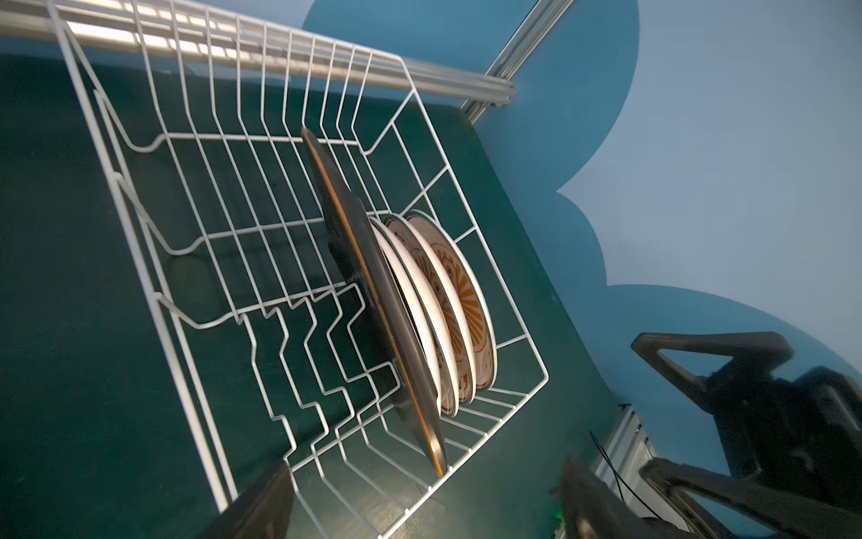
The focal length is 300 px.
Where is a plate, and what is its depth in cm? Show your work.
Pixel: (450, 255)
Edges: (428, 215), (495, 377)
Size in the image = √((495 - 428)² + (377 - 215)²) = 175 px
Physical size ≈ 14.7 cm
Depth = focal length × physical size / size in the image = 300 × 14.7 / 175 = 25.2 cm
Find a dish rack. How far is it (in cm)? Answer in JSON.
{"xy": [217, 201], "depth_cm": 32.5}
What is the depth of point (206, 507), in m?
0.25
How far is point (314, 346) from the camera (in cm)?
33.6
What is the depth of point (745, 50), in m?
0.41
